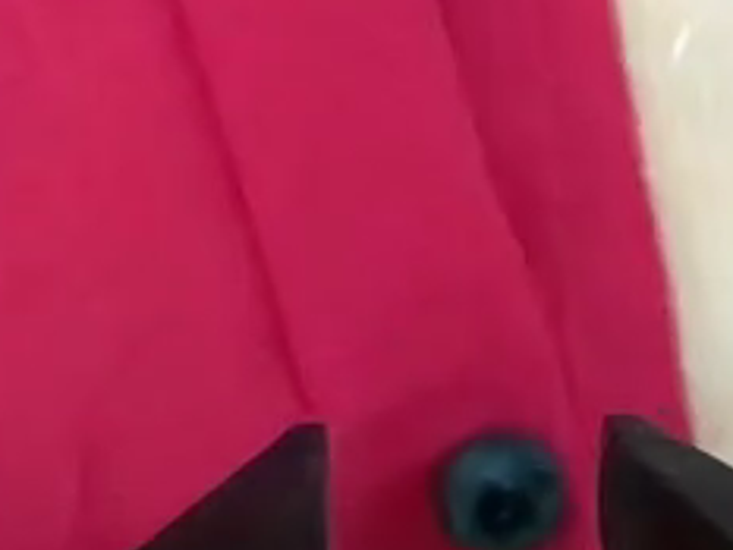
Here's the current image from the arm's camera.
Q1. Determine whether the spot at (237, 227) is positioned at a distance of less than 0.3 metres from the camera.
A1. yep

Q2. How far off is the spot at (14, 73) from whoever took this picture? Use metres. A rough figure will do.
A2. around 0.14 metres

Q3. Is the spot at (530, 58) nearer than 0.063 metres to the camera or not?
A3. nope

Q4. distance camera the spot at (520, 451)
Use metres. A rough figure will do.
A4. around 0.12 metres

